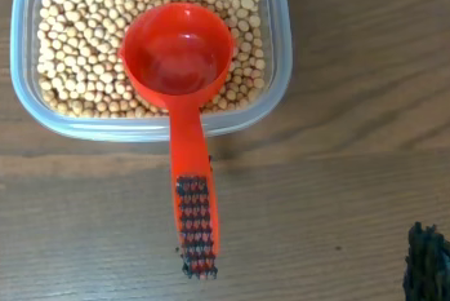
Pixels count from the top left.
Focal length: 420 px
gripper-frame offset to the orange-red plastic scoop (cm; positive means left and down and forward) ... +0.5, -1.0, +19.4
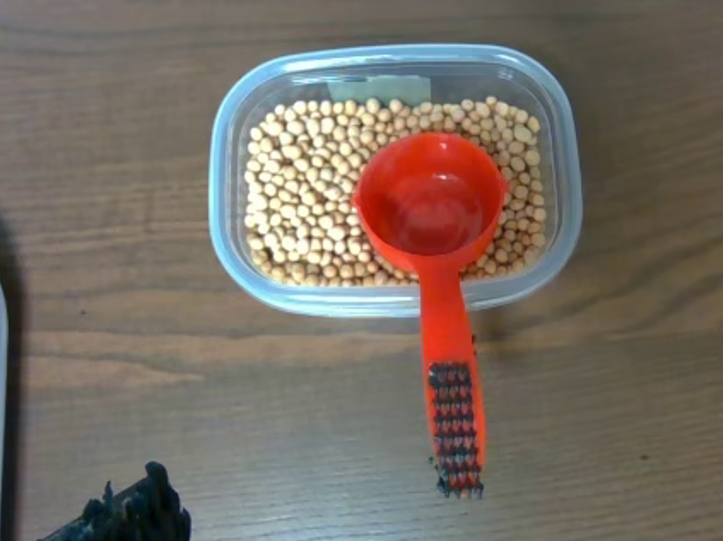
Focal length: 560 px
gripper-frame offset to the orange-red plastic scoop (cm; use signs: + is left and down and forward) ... +0.5, -1.1, +19.5
